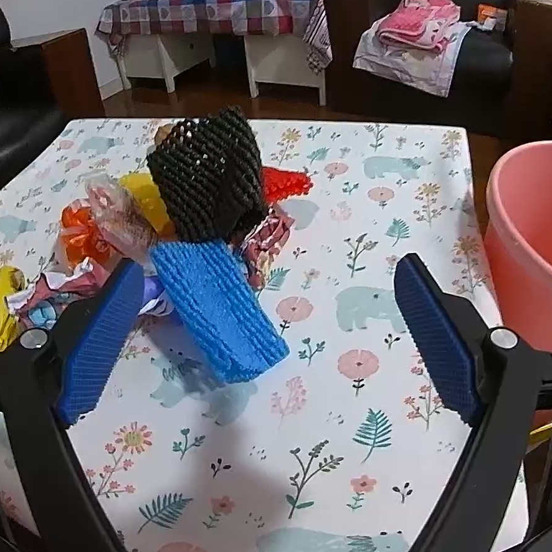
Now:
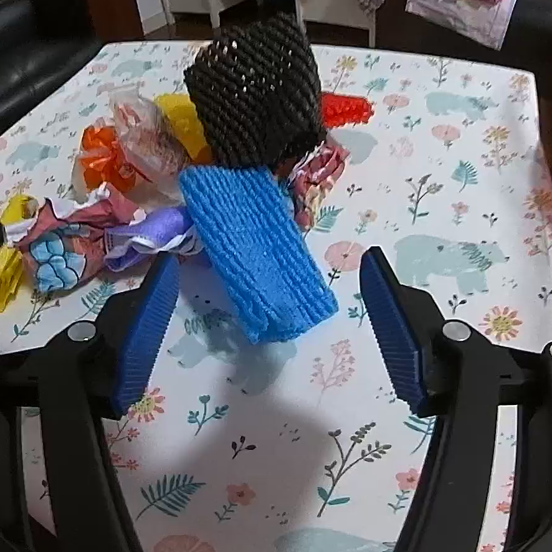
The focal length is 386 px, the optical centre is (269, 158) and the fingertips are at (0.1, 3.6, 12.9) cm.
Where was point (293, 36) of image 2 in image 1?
[238, 126]
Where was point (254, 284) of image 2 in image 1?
[218, 335]
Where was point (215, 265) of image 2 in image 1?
[185, 322]
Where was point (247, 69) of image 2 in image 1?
[201, 155]
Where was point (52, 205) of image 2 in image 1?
[46, 278]
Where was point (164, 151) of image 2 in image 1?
[135, 228]
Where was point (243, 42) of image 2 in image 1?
[196, 132]
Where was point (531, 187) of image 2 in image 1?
[458, 235]
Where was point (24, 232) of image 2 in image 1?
[24, 301]
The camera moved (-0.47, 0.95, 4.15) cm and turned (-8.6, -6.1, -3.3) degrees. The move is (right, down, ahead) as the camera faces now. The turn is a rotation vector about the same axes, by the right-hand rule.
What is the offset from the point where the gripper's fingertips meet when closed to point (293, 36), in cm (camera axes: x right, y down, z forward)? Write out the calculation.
Match in image 1: (238, 126)
Lens distortion: too large to triangulate
Depth ≈ 21.7 cm
Right of the camera ≈ 1.4 cm
Down from the camera ≈ -7.1 cm
From the fingertips = (right, down, depth) - fingertips = (1.4, -7.1, 21.7) - (0.1, 3.6, 12.9) = (1.3, -10.7, 8.8) cm
If I closed now, would that point be between the fingertips? no
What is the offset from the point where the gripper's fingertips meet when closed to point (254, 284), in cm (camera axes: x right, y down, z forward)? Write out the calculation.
Match in image 1: (218, 335)
Lens distortion: too large to triangulate
Depth ≈ 15.5 cm
Right of the camera ≈ -0.6 cm
Down from the camera ≈ 5.3 cm
From the fingertips = (right, down, depth) - fingertips = (-0.6, 5.3, 15.5) - (0.1, 3.6, 12.9) = (-0.7, 1.7, 2.6) cm
If I closed now, would that point be between the fingertips? no
